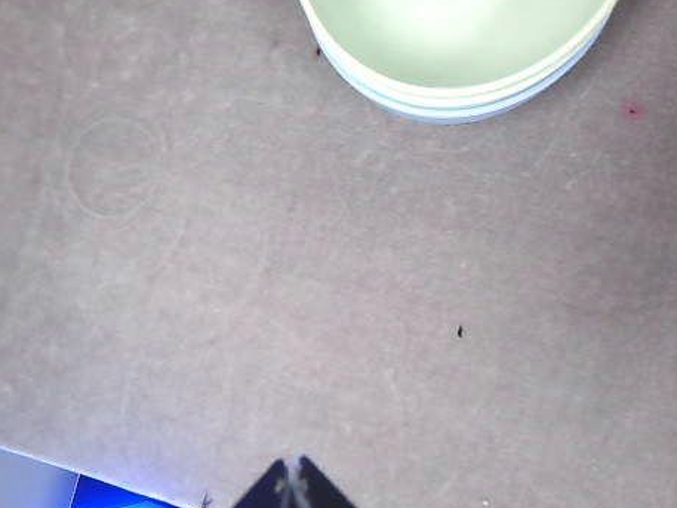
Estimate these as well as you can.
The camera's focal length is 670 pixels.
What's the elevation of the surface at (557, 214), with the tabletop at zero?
Its height is 0.0 centimeters.
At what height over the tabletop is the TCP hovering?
I'd estimate 22.0 centimeters.
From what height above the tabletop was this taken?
The camera is at 35.1 centimeters.
